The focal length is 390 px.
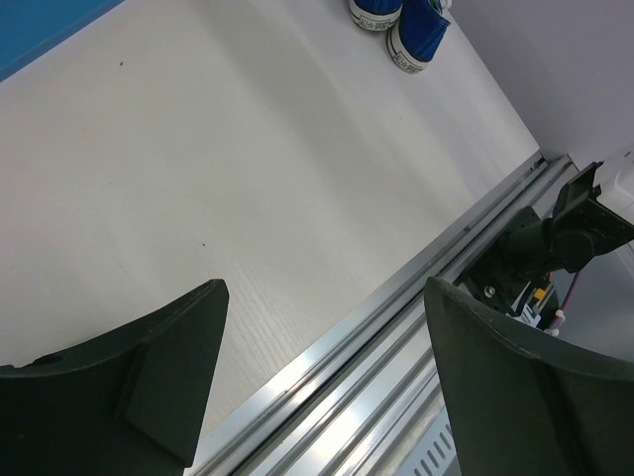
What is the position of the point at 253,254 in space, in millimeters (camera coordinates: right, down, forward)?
(-59, 13, 333)

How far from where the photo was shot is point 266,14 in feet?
1.425

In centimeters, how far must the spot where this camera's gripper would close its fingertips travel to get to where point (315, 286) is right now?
20.5

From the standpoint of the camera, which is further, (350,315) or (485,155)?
(485,155)

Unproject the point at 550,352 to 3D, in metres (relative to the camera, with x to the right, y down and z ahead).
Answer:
(0.046, 0.023, 0.076)

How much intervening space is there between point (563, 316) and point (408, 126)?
32.1cm

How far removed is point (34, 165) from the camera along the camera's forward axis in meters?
0.273

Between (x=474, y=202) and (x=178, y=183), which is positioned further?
(x=474, y=202)

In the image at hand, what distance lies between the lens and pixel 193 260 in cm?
30.7

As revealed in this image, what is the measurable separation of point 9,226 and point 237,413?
0.663ft

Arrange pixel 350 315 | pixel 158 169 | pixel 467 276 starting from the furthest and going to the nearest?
pixel 467 276
pixel 350 315
pixel 158 169

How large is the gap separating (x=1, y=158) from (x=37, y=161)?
0.020m

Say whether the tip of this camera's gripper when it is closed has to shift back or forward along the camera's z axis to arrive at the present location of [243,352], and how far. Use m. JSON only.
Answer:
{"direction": "forward", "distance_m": 0.154}

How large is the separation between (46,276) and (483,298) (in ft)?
1.361

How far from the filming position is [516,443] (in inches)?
3.02

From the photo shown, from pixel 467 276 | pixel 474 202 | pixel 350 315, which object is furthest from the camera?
pixel 474 202

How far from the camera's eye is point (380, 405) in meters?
0.346

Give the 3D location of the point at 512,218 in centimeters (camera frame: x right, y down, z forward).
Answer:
(26.4, -2.8, 53.4)

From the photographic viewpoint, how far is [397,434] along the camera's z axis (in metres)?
0.343

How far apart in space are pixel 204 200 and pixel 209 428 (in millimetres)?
177

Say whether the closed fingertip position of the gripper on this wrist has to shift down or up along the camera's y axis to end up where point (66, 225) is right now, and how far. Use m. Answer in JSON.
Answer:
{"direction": "up", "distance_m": 0.028}

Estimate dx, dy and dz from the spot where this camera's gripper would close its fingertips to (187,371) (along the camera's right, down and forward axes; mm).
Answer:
(-38, 18, -42)

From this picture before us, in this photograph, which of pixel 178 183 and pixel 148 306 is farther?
pixel 178 183

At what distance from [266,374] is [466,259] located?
10.91 inches

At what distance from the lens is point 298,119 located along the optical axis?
0.406 m

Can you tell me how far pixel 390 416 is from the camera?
345 mm

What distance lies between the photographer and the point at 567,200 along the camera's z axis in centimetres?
40.5
